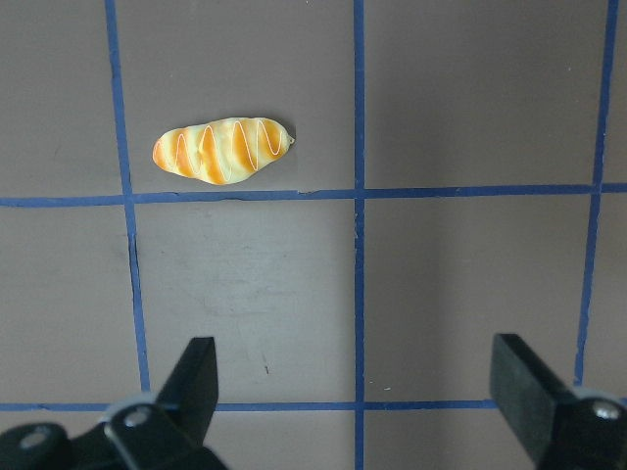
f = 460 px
Of the surface at (x=605, y=305) and the surface at (x=112, y=426), the one farther from the camera is the surface at (x=605, y=305).
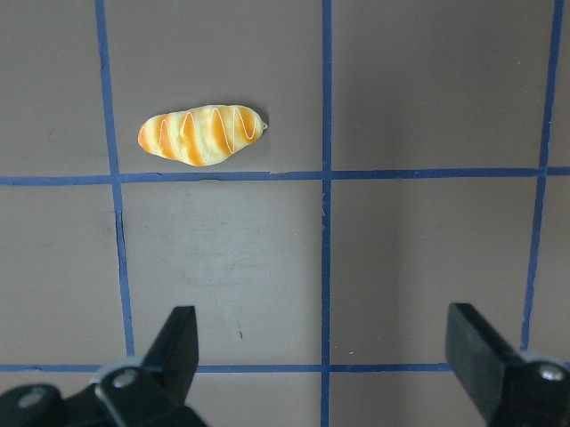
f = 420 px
Of the surface at (x=227, y=404) and the surface at (x=187, y=322), the one farther from the camera is the surface at (x=227, y=404).
